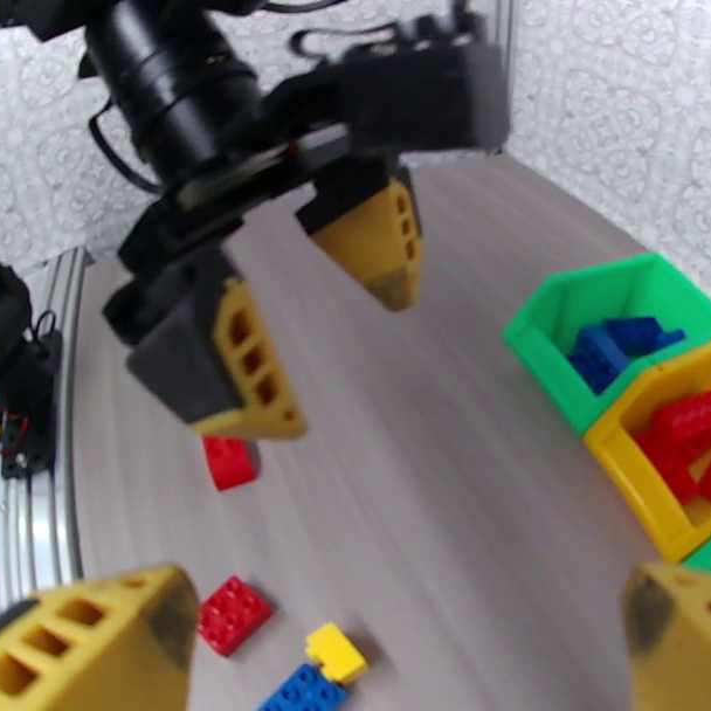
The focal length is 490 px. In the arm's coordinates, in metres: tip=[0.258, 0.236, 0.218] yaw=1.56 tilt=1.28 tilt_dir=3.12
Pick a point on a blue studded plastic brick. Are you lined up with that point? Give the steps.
Blue studded plastic brick: pixel (308, 690)
Spot straight below the gripper: (417, 697)
Offset right in the picture ≈ -0.062 m
Offset up in the picture ≈ -0.001 m
Picture right, in the arm's axes = (cos(yaw), sin(yaw)) = (cos(1.56), sin(1.56)) = (0.011, 1.000)
Picture up, in the arm's axes = (-sin(yaw), cos(yaw)) = (-1.000, 0.011)
Move = offset right × picture right + offset up × picture up = -0.062 × (0.011, 1.000) + (-0.001) × (-1.000, 0.011) = (0.000, -0.062) m
Target = tip + move = (0.258, 0.236) + (0.000, -0.062) = (0.258, 0.174) m
Distance to move = √(0.000² + (-0.062)²) = 0.062 m
Lined up (within 0.02 m)? 0.062 ≥ 0.02, so no
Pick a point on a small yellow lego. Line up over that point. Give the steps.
Small yellow lego: pixel (330, 650)
Spot straight below the gripper: (417, 697)
Offset right in the picture ≈ -0.048 m
Offset up in the picture ≈ 0.024 m
Picture right, in the arm's axes = (cos(yaw), sin(yaw)) = (cos(1.56), sin(1.56)) = (0.011, 1.000)
Picture up, in the arm's axes = (-sin(yaw), cos(yaw)) = (-1.000, 0.011)
Move = offset right × picture right + offset up × picture up = -0.048 × (0.011, 1.000) + 0.024 × (-1.000, 0.011) = (-0.025, -0.048) m
Target = tip + move = (0.258, 0.236) + (-0.025, -0.048) = (0.233, 0.188) m
Distance to move = √((-0.025)² + (-0.048)²) = 0.054 m
Lined up already (within 0.02 m)? 0.054 ≥ 0.02, so no
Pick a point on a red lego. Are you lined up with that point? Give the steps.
Red lego: pixel (236, 611)
Spot straight below the gripper: (417, 697)
Offset right in the picture ≈ -0.111 m
Offset up in the picture ≈ 0.047 m
Picture right, in the arm's axes = (cos(yaw), sin(yaw)) = (cos(1.56), sin(1.56)) = (0.011, 1.000)
Picture up, in the arm's axes = (-sin(yaw), cos(yaw)) = (-1.000, 0.011)
Move = offset right × picture right + offset up × picture up = -0.111 × (0.011, 1.000) + 0.047 × (-1.000, 0.011) = (-0.048, -0.110) m
Target = tip + move = (0.258, 0.236) + (-0.048, -0.110) = (0.210, 0.126) m
Distance to move = √((-0.048)² + (-0.110)²) = 0.120 m
Lined up (within 0.02 m)? 0.120 ≥ 0.02, so no
